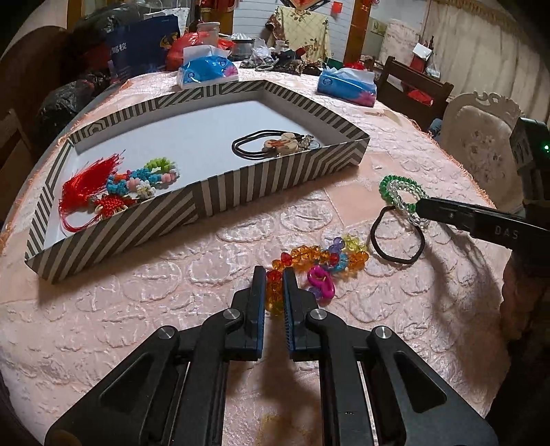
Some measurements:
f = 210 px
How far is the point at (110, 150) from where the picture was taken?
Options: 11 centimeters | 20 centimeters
20 centimeters
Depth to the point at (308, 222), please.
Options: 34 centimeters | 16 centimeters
16 centimeters
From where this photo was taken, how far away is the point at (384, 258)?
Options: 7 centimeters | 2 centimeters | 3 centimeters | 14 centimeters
14 centimeters
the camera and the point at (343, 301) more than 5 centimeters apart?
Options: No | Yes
Yes
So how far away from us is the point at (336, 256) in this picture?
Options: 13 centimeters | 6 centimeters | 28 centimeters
13 centimeters
